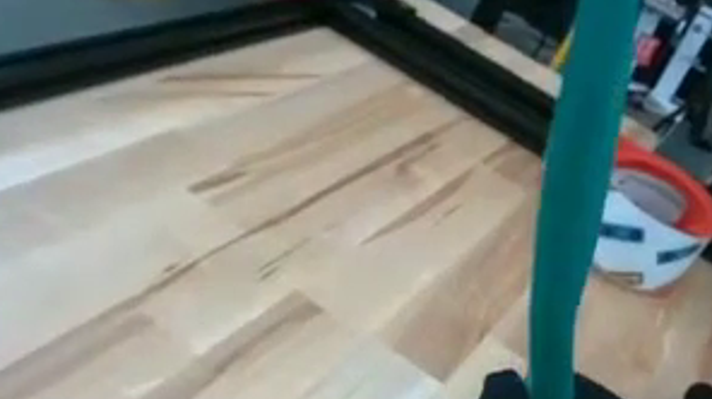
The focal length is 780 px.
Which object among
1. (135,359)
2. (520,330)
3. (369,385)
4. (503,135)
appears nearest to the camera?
(135,359)

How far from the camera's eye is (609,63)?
0.074 metres

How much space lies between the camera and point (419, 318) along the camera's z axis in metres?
0.403

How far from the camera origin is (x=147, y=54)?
0.512m

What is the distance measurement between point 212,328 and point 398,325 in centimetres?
9.3

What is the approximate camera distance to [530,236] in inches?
19.82

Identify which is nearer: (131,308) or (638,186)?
(131,308)

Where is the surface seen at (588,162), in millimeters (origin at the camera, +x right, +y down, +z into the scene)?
(24, -4, 78)

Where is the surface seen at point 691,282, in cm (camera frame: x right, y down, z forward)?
(23.5, 5.7, 52.0)

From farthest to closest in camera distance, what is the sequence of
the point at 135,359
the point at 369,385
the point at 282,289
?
the point at 282,289 → the point at 369,385 → the point at 135,359

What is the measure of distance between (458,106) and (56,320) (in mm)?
379

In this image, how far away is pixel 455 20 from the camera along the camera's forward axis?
78.8 cm

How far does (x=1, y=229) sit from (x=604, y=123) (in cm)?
34.4

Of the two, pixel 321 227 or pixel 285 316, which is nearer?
pixel 285 316

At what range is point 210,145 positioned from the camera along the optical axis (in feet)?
1.558

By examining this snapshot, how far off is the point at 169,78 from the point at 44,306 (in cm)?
22.2

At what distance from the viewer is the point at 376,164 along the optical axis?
1.690 ft

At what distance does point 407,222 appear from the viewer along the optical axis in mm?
474

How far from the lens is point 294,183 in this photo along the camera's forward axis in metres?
0.468

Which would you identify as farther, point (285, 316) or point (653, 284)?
point (653, 284)

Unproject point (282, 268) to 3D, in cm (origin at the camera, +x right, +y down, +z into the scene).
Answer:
(-3.6, 3.6, 40.4)

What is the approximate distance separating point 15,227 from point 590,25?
13.66 inches

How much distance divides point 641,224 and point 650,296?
0.055m
